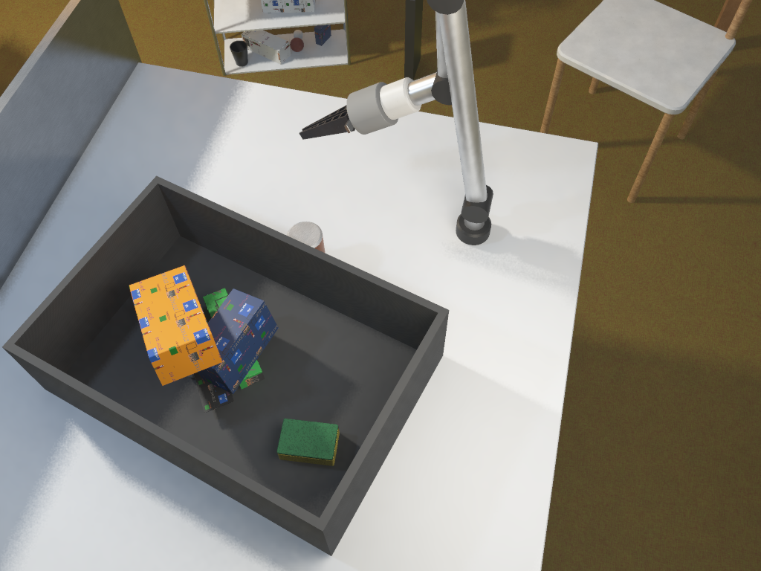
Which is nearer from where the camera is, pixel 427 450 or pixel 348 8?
pixel 427 450

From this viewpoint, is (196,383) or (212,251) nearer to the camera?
(196,383)

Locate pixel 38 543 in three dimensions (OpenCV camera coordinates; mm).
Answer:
(-551, 414, 1179)

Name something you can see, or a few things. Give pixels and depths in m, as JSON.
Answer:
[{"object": "sponge", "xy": [308, 442], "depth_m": 1.219}]

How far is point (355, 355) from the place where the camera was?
4.400ft

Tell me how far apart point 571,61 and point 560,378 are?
135.2 cm

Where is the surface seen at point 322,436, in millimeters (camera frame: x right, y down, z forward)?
(-97, 252, 1223)

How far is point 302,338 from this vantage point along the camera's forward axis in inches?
53.58

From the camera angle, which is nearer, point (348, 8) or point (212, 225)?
point (212, 225)

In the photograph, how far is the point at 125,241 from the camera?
133.0cm

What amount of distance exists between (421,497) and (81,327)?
2.210ft

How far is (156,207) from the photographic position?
1.372m

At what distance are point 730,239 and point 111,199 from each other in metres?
2.001

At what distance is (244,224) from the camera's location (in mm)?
1295

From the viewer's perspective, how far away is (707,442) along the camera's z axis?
2126 mm

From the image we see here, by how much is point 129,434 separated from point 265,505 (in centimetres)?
29.5

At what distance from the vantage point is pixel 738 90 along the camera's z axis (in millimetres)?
2859

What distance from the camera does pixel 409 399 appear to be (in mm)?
1214
